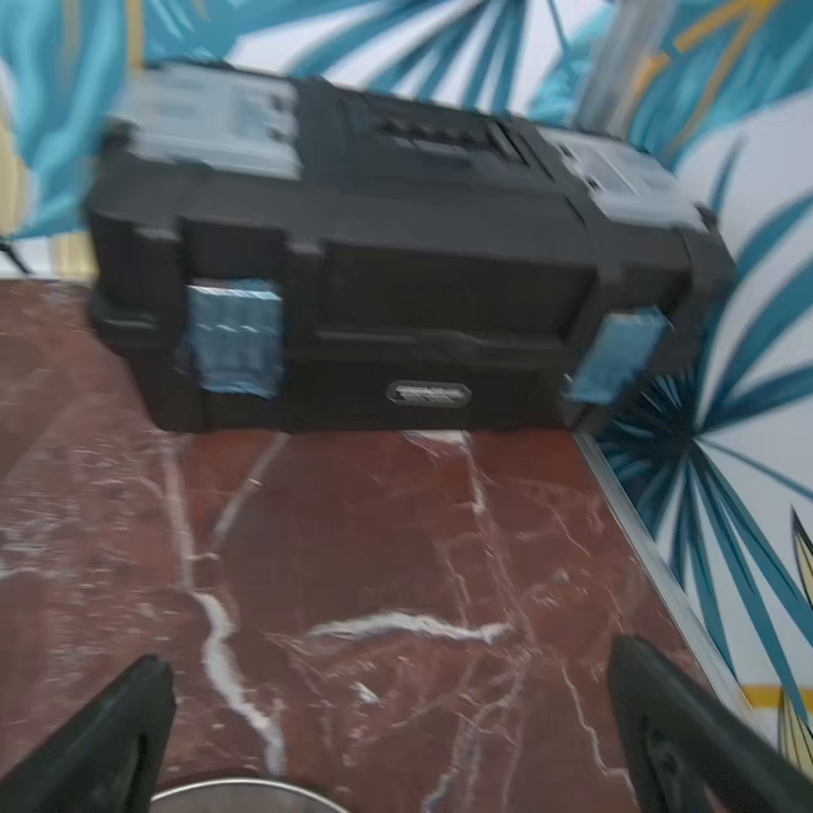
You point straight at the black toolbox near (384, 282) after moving 0.2 in left and 1.1 in up.
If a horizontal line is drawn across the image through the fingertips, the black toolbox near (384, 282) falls above it.
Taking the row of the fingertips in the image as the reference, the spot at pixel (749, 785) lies below it.
